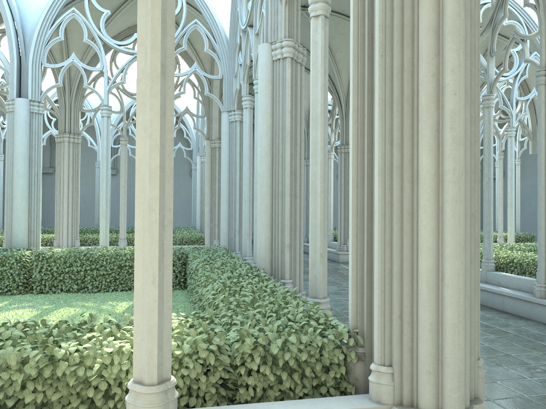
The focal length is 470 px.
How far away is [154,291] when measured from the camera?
2.50 metres

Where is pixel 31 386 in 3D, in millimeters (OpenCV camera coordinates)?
(-1399, 1053, 2735)

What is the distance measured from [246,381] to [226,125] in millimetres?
8652

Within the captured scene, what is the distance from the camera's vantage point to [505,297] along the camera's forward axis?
27.2 ft

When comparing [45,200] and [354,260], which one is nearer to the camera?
[354,260]

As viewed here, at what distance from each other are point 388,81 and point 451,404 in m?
1.89

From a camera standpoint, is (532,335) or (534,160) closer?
(532,335)

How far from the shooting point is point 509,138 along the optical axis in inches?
507

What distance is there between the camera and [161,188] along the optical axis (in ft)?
8.31

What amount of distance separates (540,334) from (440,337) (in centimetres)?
504

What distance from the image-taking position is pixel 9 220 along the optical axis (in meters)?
10.0

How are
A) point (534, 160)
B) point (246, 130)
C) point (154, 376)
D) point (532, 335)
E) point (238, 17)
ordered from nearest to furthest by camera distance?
point (154, 376) → point (532, 335) → point (246, 130) → point (238, 17) → point (534, 160)

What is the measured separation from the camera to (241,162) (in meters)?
11.0

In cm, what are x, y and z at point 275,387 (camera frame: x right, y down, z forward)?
(2, 121, 310)

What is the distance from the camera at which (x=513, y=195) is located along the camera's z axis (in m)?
12.8

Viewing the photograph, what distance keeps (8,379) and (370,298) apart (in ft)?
7.44

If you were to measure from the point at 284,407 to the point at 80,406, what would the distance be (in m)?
1.19

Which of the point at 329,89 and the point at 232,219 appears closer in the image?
the point at 232,219

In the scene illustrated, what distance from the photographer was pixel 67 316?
7.30 m

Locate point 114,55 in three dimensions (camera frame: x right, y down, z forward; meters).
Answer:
(-5.05, -4.76, 15.05)

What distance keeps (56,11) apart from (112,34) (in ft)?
15.1

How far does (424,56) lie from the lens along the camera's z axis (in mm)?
2741

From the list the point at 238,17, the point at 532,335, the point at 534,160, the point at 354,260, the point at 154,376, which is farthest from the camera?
the point at 534,160
